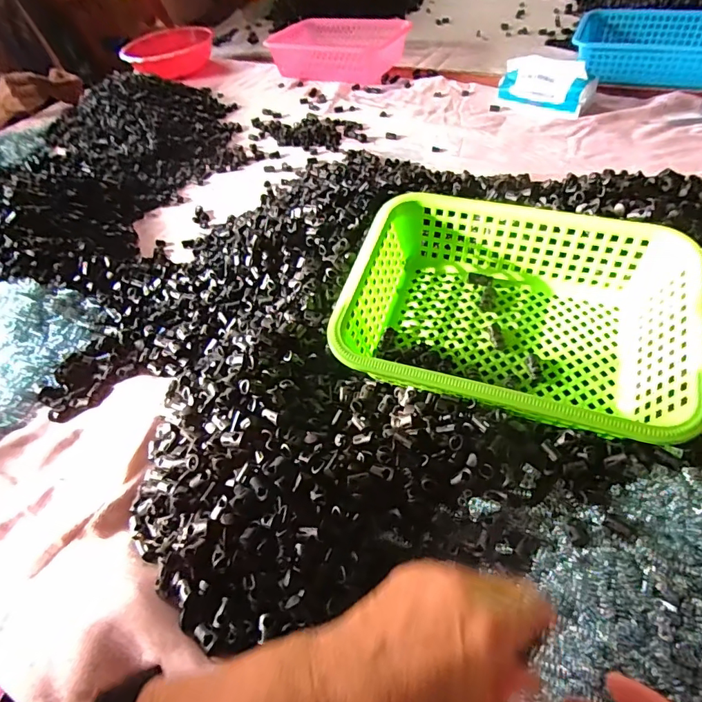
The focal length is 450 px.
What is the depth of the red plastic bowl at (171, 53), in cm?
122.1
